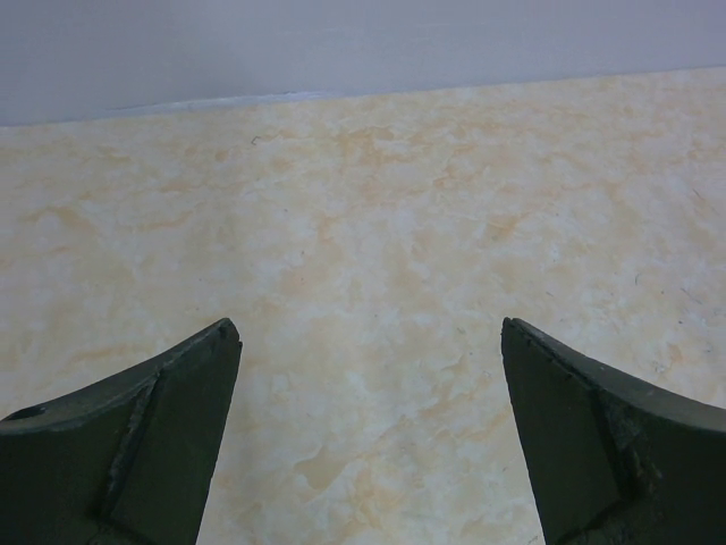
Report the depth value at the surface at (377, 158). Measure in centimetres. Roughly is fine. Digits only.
54
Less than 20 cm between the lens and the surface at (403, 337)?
no
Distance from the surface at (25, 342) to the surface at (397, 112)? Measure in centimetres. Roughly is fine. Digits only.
49
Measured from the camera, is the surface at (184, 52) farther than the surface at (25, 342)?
yes
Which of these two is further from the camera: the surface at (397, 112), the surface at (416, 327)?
surface at (397, 112)
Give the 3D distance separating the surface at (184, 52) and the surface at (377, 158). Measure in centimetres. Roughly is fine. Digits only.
26
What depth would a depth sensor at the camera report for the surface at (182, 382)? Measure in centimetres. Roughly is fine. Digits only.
10
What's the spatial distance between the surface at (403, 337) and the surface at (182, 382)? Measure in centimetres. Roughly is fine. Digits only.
33
